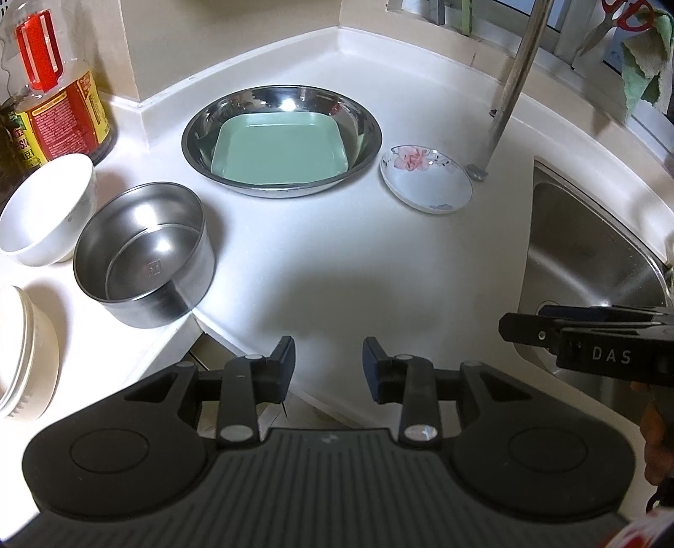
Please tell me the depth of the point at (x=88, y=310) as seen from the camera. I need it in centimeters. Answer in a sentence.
The point at (x=88, y=310) sits 20.6 cm from the camera.

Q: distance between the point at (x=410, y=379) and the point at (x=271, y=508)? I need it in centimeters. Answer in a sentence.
The estimated distance from the point at (x=271, y=508) to the point at (x=410, y=379) is 5.7 cm.

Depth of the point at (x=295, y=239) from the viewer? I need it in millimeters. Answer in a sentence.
The range from the camera to the point at (x=295, y=239) is 266 mm.

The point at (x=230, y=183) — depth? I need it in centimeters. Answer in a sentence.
The range from the camera to the point at (x=230, y=183) is 25.8 cm.

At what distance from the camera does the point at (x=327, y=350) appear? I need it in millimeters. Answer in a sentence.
Measured from the camera, the point at (x=327, y=350) is 216 mm away.

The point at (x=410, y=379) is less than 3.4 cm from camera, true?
no

